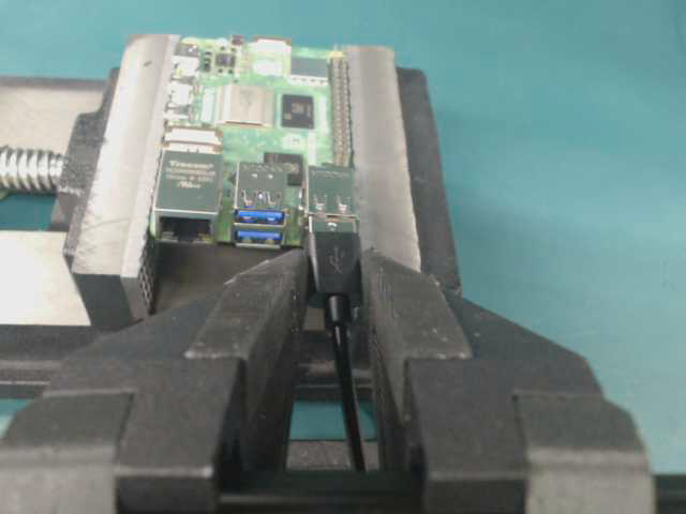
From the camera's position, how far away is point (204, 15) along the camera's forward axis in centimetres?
27.3

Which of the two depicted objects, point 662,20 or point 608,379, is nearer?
point 608,379

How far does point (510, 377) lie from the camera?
0.084 metres

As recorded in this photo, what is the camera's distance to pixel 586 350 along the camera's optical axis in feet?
0.713

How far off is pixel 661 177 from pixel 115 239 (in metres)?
0.202

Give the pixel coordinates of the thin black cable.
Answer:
[347, 396]

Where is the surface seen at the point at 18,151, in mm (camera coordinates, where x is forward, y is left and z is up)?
(186, 86, 31)

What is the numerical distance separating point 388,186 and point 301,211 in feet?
0.073

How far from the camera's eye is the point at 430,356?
0.090 m

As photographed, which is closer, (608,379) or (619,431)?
(619,431)

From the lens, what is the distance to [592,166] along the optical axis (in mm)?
261

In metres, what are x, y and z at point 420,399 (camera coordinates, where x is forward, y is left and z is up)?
(0.079, -0.009, -0.015)

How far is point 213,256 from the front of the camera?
0.584ft

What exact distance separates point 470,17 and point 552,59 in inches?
1.55

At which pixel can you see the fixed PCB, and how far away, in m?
(257, 139), 0.170 m

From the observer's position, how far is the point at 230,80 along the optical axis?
0.584ft

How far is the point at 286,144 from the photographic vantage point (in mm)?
170

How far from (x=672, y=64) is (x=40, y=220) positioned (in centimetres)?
25.6

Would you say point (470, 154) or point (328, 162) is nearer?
point (328, 162)

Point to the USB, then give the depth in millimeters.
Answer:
[333, 255], 163 millimeters
